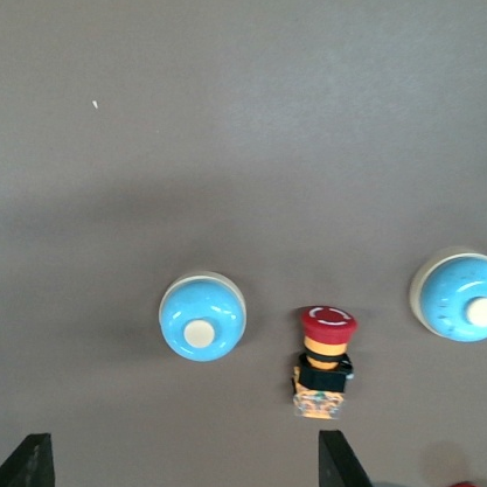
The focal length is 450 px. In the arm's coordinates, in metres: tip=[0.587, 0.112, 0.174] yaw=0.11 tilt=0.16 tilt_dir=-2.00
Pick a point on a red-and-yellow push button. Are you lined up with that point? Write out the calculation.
Red-and-yellow push button: pixel (325, 350)
Going straight down, the gripper lands at: (214, 310)
Error right in the picture: about 0.075 m
Error up in the picture: about -0.029 m
Picture right, in the arm's axes = (cos(yaw), sin(yaw)) = (cos(0.11), sin(0.11)) = (0.994, 0.110)
Picture up, in the arm's axes = (-sin(yaw), cos(yaw)) = (-0.110, 0.994)
Move = error right * picture right + error up * picture up = 0.075 * (0.994, 0.110) + (-0.029) * (-0.110, 0.994) = (0.078, -0.021) m
Target = tip + move = (0.587, 0.112) + (0.078, -0.021) = (0.665, 0.091) m
Distance to move = sqrt(0.078^2 + (-0.021)^2) = 0.081 m
Lined up (within 0.02 m)? 0.081 >= 0.02, so no
